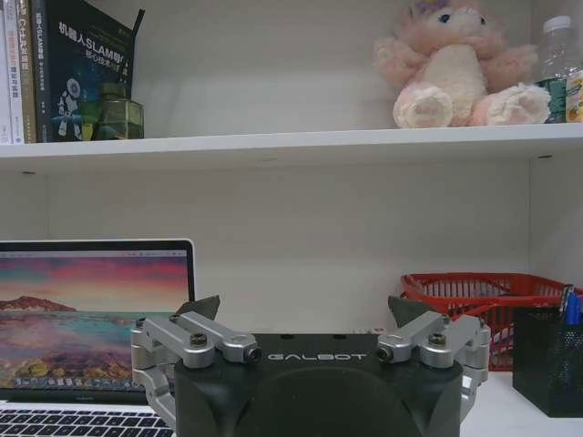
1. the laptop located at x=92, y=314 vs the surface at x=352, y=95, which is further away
surface at x=352, y=95
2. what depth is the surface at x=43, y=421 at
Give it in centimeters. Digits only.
41.0
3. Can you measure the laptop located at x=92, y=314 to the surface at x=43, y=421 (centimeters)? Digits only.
12.8
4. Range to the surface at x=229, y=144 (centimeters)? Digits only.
46.1
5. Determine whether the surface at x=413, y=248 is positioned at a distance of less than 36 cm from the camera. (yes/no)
No
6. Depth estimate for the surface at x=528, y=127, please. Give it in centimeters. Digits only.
43.3
